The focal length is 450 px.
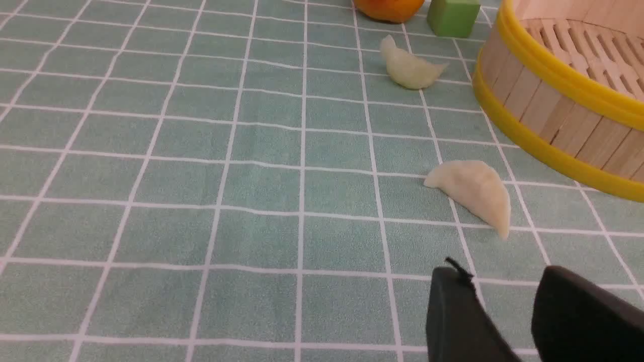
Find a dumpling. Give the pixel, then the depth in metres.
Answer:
[473,193], 0.275 metres

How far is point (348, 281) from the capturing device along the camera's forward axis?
0.234m

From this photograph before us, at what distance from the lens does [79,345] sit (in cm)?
19.5

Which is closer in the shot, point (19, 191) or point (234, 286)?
point (234, 286)

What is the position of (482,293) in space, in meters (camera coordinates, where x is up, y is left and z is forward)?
(-0.056, -0.083, 0.239)

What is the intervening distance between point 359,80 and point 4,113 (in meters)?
0.249

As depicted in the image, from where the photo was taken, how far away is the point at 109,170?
266mm

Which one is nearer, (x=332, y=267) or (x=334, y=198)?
(x=332, y=267)

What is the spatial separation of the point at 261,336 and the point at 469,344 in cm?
14.6

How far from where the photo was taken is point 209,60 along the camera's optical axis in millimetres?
363

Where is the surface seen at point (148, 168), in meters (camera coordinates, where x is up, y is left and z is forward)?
(0.011, 0.105, 0.272)

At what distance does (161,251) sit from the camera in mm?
232

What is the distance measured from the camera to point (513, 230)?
275 mm

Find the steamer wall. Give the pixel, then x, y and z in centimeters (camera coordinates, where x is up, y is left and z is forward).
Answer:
(553, 116), at (4.7, -15.3, 30.5)

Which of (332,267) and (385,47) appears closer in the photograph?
(332,267)

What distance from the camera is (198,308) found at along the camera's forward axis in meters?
0.213

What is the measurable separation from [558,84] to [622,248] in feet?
0.359

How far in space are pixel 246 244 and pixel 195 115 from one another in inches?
4.55

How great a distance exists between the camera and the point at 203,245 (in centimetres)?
23.8
